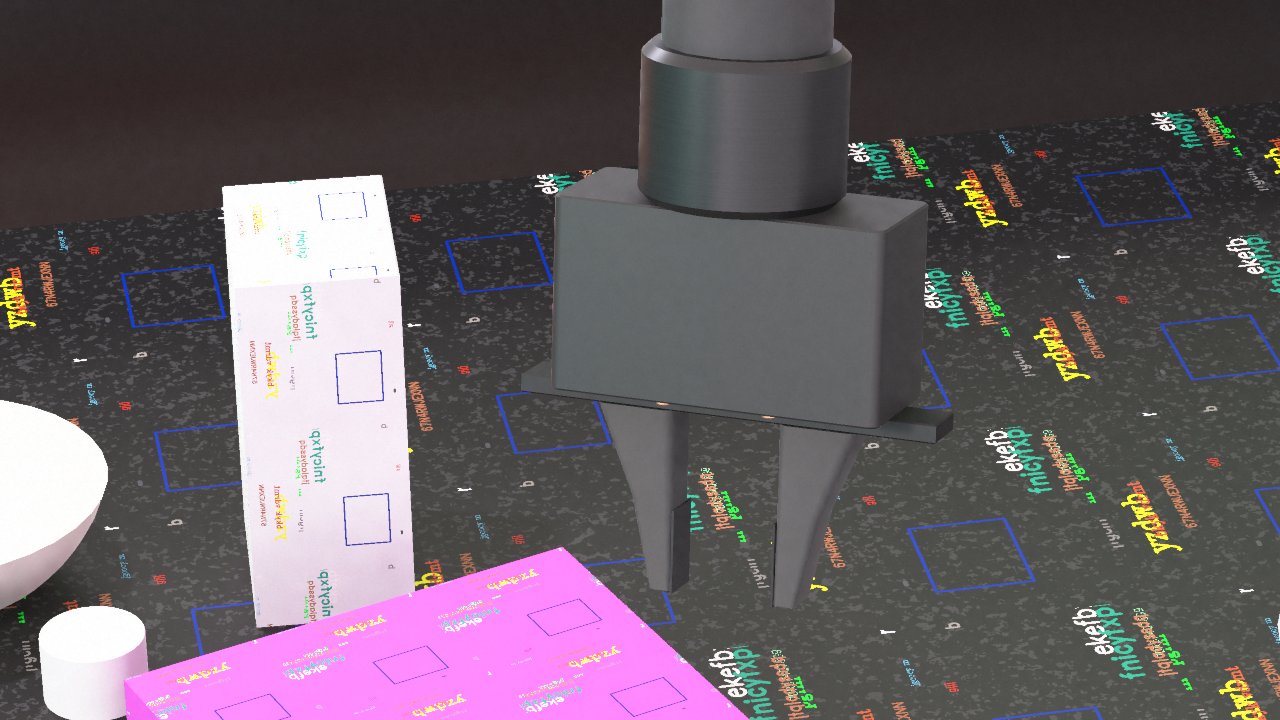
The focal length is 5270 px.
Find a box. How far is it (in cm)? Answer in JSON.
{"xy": [319, 396], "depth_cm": 211.8}
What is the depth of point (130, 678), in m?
2.031
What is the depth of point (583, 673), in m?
2.027
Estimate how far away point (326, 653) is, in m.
2.044
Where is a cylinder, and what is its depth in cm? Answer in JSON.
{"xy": [91, 661], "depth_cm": 209.3}
